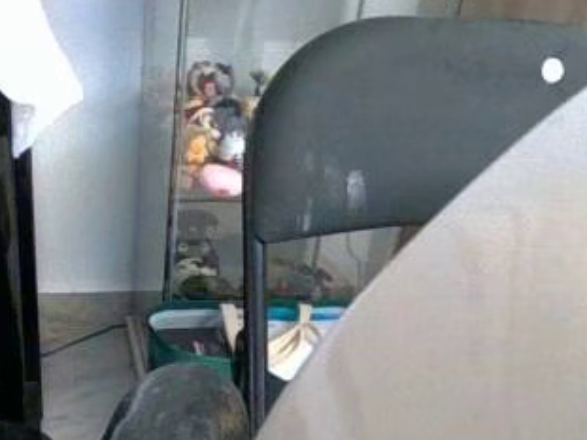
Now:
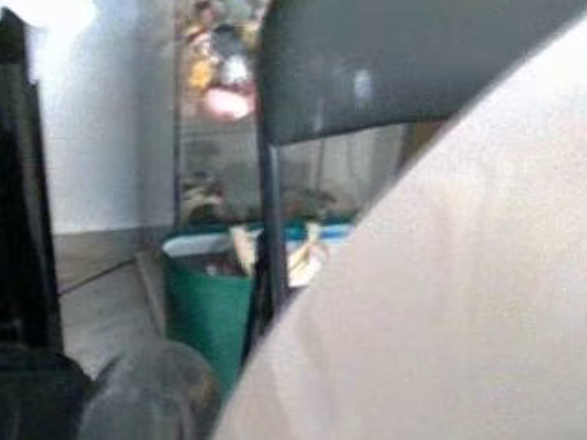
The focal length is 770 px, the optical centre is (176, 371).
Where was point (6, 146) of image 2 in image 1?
out of view
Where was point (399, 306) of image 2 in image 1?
moved
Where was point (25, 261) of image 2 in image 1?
[3, 330]
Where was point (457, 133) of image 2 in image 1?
on the gripper
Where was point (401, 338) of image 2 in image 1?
moved
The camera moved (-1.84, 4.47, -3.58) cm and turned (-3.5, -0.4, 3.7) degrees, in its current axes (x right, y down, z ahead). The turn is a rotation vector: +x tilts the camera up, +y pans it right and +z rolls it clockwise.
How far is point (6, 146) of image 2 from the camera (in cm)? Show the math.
Match in image 1: out of view, so can't triangulate
Depth by eye ≈ 90.6 cm
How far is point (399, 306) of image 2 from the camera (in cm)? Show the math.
Match in image 1: it moved, so can't triangulate
Depth by eye ≈ 6.5 cm
